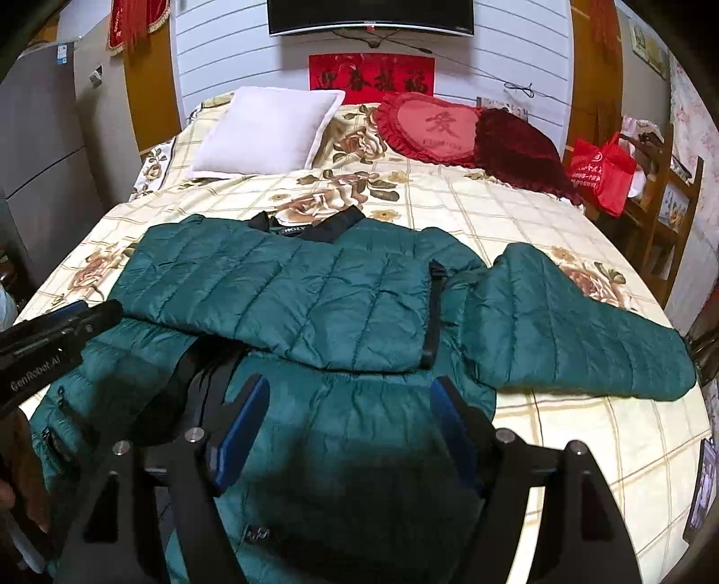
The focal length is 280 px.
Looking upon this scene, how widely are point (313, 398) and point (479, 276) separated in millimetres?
193

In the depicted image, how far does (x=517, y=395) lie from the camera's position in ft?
0.65

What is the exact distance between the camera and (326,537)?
117mm

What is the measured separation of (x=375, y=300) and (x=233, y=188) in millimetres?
572

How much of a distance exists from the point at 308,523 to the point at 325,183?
60.3 centimetres

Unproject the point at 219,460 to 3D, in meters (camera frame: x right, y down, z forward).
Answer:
(-0.036, 0.044, 0.064)

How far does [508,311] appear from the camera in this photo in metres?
0.20

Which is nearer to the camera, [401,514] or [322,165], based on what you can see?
[401,514]

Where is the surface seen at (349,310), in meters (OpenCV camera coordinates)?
(0.002, 0.002, 0.225)

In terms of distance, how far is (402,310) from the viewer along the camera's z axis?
21.8 centimetres

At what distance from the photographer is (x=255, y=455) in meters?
0.16

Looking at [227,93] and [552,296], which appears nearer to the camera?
[552,296]

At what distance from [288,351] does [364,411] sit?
71 millimetres

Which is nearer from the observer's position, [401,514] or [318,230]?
[401,514]

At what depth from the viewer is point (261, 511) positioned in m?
0.13

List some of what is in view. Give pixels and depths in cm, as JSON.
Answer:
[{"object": "teal puffer jacket", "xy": [287, 292], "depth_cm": 23.8}]

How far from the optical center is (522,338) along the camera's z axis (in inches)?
7.25

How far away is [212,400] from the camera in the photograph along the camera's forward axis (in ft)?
0.59
